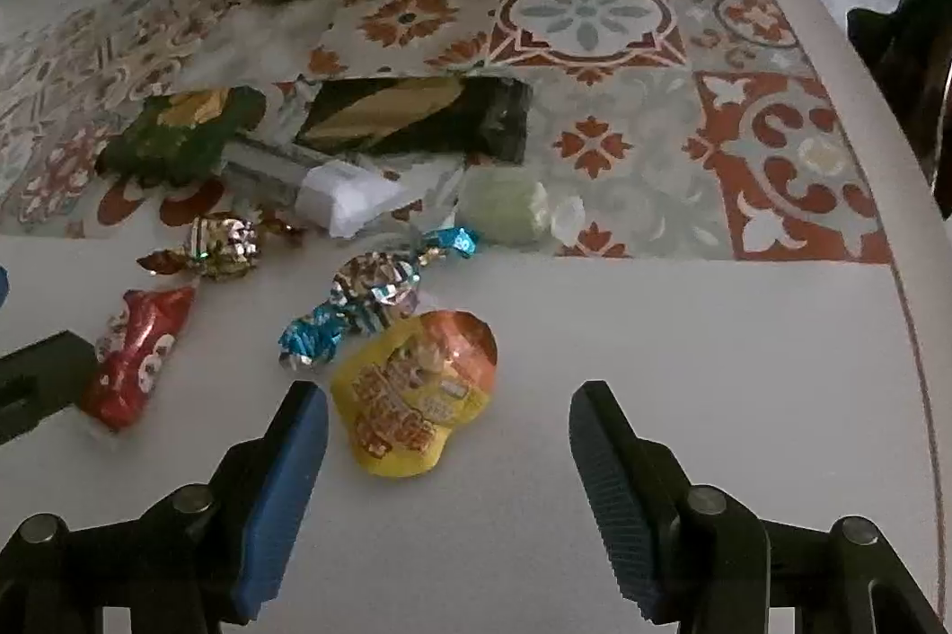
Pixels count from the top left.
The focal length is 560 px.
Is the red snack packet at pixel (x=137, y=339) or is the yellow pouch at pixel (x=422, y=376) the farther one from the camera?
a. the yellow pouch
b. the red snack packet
b
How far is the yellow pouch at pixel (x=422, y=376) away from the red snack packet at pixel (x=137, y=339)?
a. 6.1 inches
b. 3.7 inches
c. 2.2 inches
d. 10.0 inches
b
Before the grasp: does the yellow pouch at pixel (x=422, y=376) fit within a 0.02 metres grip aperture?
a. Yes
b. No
b
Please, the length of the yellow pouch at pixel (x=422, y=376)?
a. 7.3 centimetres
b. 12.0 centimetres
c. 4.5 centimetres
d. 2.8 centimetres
c
